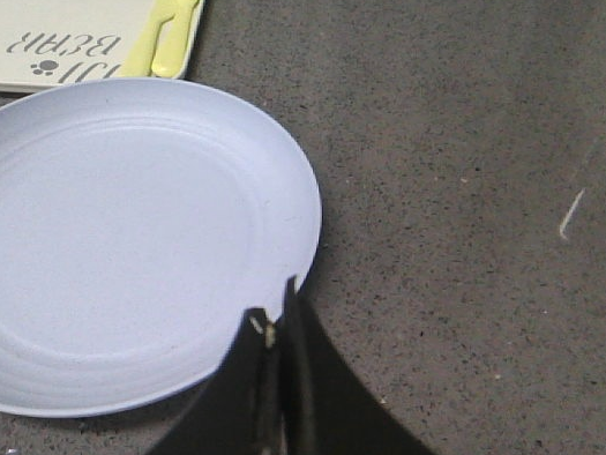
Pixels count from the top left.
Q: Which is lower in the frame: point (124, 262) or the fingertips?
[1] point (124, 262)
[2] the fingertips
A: 2
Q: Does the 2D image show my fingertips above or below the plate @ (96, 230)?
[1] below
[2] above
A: 1
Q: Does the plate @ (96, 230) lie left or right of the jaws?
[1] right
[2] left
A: 2
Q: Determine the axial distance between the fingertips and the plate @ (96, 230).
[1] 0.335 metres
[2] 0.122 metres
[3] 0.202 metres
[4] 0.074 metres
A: 3
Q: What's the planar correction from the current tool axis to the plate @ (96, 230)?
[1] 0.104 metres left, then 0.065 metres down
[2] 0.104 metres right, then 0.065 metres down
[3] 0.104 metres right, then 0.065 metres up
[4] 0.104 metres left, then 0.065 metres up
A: 1
